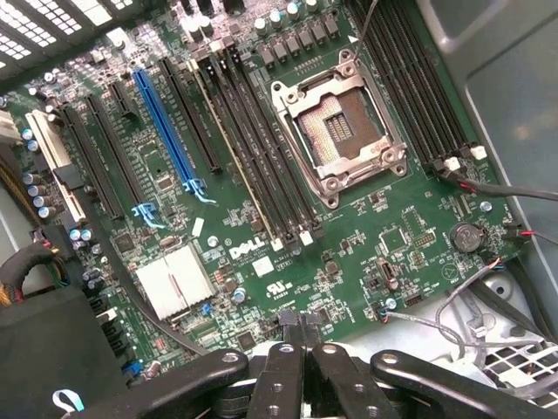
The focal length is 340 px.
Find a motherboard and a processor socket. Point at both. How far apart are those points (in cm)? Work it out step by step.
Motherboard: at (258, 165), depth ≈ 25.3 cm
Processor socket: at (343, 139), depth ≈ 25.5 cm
Gap in the image plane ≈ 6.6 cm
Depth gap = 25.5 - 25.3 = 0.2 cm
Straight-line distance = √(gap in the image plane² + depth gap²) = √(6.6² + 0.2²) = 6.6 cm
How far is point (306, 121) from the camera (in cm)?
25.5
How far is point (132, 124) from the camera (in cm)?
26.0
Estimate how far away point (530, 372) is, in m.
0.233
